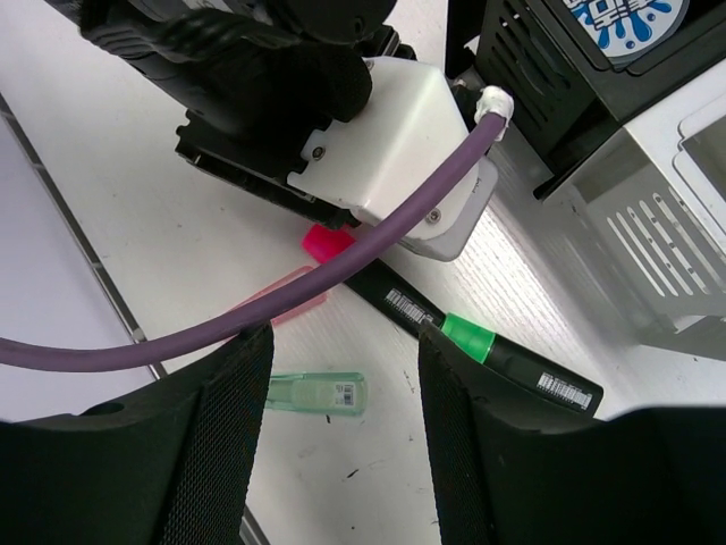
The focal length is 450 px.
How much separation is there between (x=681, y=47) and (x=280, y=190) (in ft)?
0.539

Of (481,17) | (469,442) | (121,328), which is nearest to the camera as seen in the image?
(469,442)

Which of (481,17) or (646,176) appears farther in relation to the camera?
(481,17)

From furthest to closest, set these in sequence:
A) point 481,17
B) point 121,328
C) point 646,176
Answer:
point 121,328 → point 481,17 → point 646,176

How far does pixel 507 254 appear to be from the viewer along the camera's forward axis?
28.8 cm

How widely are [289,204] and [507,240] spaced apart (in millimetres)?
153

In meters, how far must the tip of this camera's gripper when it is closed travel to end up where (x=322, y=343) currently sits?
0.158

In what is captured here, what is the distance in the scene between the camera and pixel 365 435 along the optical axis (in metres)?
0.296

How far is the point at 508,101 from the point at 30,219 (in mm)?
367

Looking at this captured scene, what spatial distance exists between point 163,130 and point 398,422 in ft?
0.891

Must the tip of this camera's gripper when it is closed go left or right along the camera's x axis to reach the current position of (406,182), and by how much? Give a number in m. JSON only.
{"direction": "right", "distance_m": 0.021}

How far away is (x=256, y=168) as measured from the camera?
0.609 ft

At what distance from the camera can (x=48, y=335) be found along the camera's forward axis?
1.103 ft

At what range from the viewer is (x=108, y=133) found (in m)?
0.338

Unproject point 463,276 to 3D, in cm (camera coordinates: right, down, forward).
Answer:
(6.5, -0.2, 29.1)

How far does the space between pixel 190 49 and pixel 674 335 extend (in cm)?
27.6

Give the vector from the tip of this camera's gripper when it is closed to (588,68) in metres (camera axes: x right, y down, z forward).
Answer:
(0.089, -0.094, 0.013)

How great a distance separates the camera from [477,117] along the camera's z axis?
14.8cm

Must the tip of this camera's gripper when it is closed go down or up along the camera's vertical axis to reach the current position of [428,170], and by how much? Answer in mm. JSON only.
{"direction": "up", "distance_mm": 53}

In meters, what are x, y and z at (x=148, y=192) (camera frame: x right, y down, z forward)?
(-0.161, -0.065, 0.330)

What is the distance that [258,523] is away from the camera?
12.03 inches

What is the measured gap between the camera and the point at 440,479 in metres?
0.102

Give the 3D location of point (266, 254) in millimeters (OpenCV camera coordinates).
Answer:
(-69, -17, 313)

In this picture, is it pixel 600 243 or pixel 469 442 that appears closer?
pixel 469 442

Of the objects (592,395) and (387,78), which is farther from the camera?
(592,395)

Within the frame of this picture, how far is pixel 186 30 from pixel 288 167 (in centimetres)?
7.5

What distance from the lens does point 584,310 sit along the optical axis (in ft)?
0.913
